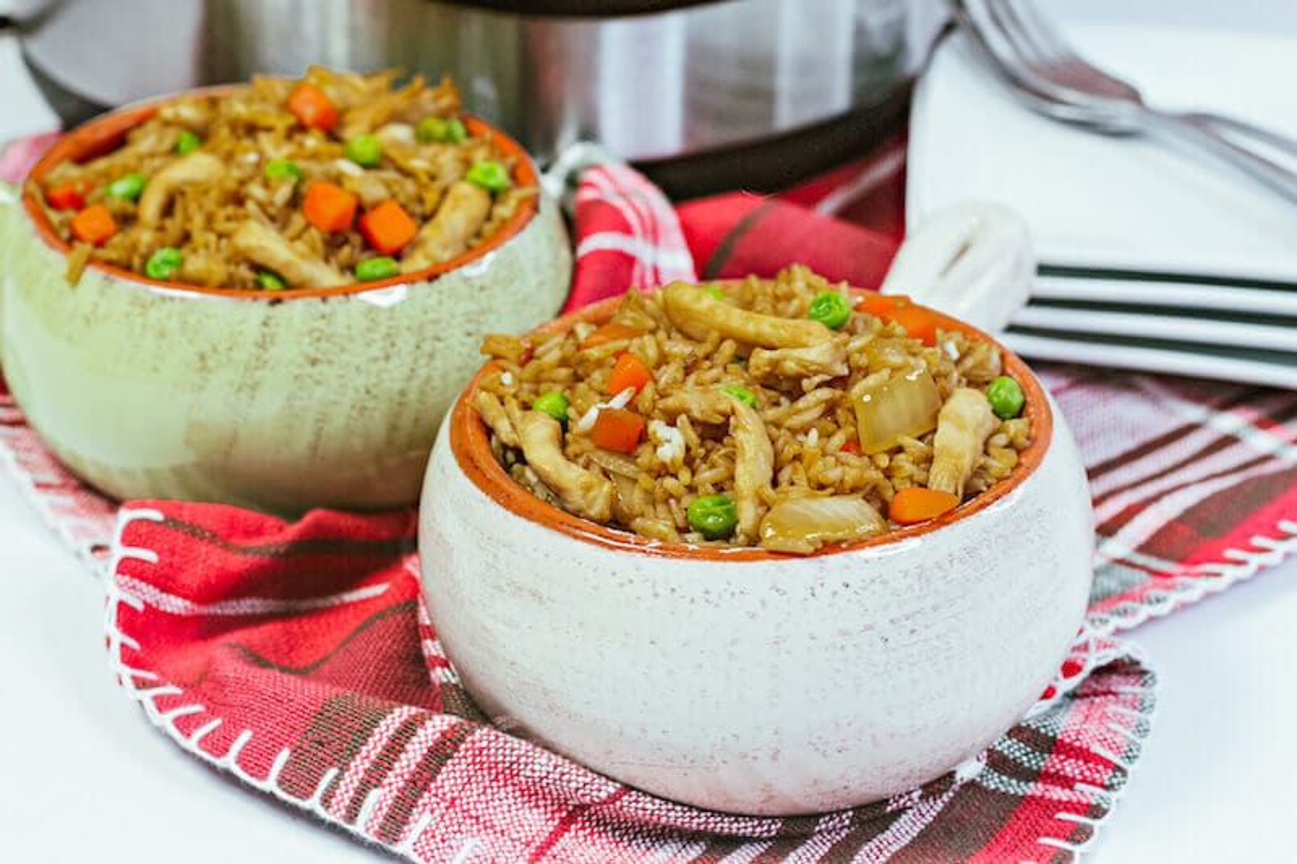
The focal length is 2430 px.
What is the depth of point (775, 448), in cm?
48.0
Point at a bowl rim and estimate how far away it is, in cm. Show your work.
Position in the image: (621, 538)
Edges: (466, 475), (1049, 446)
Apparent size = sqrt((1049 - 466)^2 + (475 - 446)^2) = 584 px
True size ≈ 11.4 cm
Depth = focal length * true size / apparent size = 2430 * 11.4 / 584 = 47.4 cm
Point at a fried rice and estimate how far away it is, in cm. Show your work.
Position in the image: (748, 417)
Edges: (475, 402), (1030, 427)
Apparent size = sqrt((1030 - 475)^2 + (427 - 402)^2) = 556 px
True size ≈ 11.0 cm
Depth = focal length * true size / apparent size = 2430 * 11.0 / 556 = 48.1 cm
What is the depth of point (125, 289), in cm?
54.7
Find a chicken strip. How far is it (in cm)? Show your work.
Position in the image: (736, 321)
Edges: (663, 303), (827, 339)
Apparent size = sqrt((827 - 663)^2 + (339 - 303)^2) = 168 px
True size ≈ 3.5 cm
Depth = focal length * true size / apparent size = 2430 * 3.5 / 168 = 50.6 cm
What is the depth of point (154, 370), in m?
0.547
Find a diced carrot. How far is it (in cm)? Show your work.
Position in the image: (902, 315)
Edges: (863, 297), (936, 331)
Apparent size = sqrt((936 - 863)^2 + (331 - 297)^2) = 81 px
True size ≈ 1.7 cm
Depth = focal length * true size / apparent size = 2430 * 1.7 / 81 = 51.0 cm
